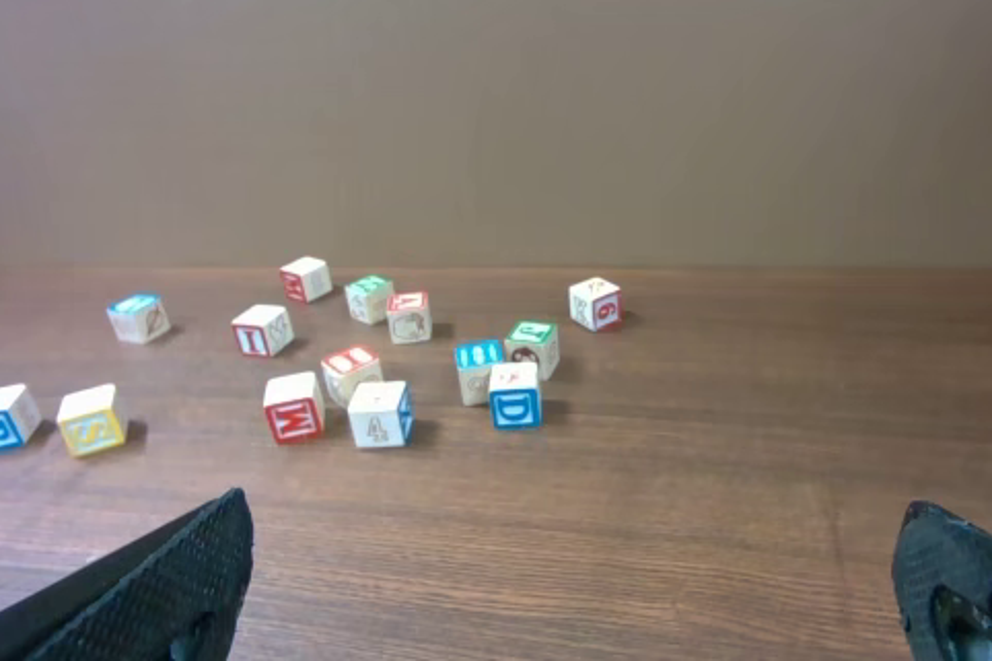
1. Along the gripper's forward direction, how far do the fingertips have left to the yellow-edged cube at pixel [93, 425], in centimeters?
About 27.2 centimeters.
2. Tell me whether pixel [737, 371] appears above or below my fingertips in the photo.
Above.
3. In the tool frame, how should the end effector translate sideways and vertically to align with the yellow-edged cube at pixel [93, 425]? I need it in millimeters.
307 millimeters left / 182 millimeters down.
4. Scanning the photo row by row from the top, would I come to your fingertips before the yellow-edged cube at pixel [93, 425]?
No.
